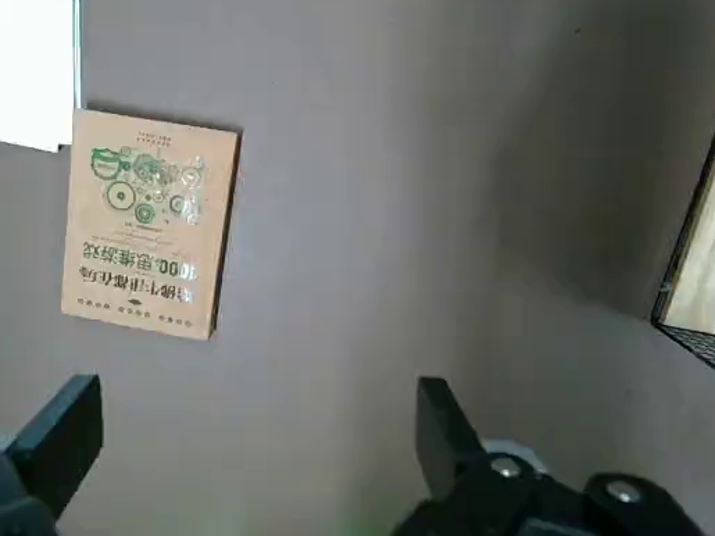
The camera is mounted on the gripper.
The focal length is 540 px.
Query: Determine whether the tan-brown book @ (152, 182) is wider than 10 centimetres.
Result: yes
